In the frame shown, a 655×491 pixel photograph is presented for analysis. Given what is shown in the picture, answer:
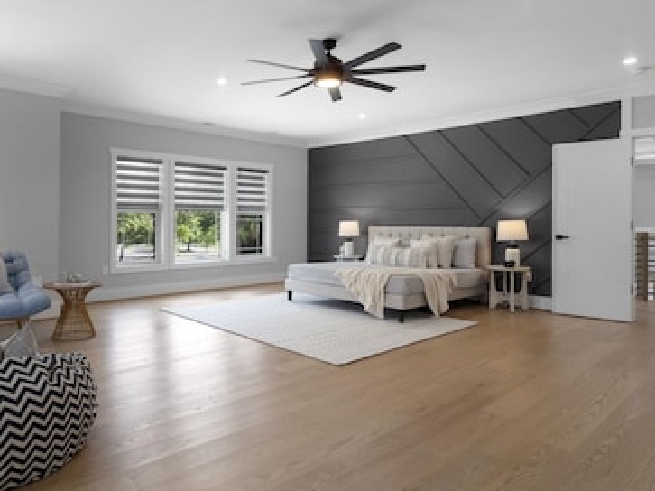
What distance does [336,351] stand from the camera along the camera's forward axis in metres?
4.30

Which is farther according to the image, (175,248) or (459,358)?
(175,248)

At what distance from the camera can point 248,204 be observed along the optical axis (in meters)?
8.53

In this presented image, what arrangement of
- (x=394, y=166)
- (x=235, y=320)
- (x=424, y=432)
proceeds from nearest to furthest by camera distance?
(x=424, y=432) → (x=235, y=320) → (x=394, y=166)

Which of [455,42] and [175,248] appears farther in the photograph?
[175,248]

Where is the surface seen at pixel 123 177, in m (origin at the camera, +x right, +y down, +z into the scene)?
(-3.02, -0.99, 6.68)

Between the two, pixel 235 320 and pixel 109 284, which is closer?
pixel 235 320

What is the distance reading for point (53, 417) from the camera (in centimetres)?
202

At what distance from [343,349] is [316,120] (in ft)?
13.7

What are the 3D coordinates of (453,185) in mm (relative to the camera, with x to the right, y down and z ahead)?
(1787, -913, 7559)

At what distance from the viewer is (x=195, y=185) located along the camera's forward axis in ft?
25.0

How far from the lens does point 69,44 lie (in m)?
3.96

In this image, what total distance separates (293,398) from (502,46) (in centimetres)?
356

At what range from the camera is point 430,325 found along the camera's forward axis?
5.53 metres

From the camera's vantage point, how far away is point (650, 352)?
4687 millimetres

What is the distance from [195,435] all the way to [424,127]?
637 cm

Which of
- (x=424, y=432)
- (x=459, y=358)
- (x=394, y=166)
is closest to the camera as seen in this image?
(x=424, y=432)

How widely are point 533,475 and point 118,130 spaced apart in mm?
6274

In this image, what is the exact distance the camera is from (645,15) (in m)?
4.02

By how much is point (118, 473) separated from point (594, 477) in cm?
209

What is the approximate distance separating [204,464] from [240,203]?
21.3ft

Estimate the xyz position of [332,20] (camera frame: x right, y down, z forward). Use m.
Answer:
(0.02, -1.77, 3.80)

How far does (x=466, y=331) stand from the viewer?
5353 mm
